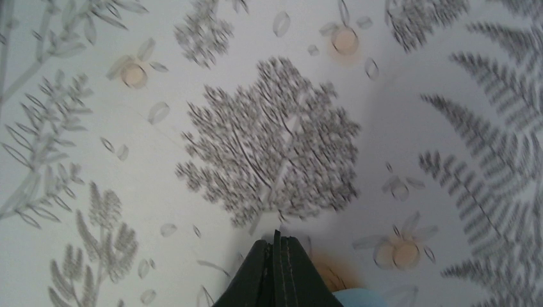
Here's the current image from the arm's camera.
What's the z-distance of the spot at (396, 243) from the camera? Roughly is fine.
=> 101 mm
Quick one: depth of the spot at (229, 71)? Roughly is fine.
=> 93 mm
How far does the camera sit from the spot at (130, 268)? Roughly is fine.
=> 93 mm
What depth would a depth sensor at the camera report for the spot at (221, 258)? Roughly is fine.
=> 96 mm
depth of the spot at (314, 173)
Roughly is fine.
=> 97 mm
What's the straight distance from the spot at (314, 173) over to the spot at (229, 71)? Roughly is fine.
=> 45 mm
Tell me how far it is between the spot at (396, 243) and the spot at (221, 258). Roughly is fine.
=> 64 mm
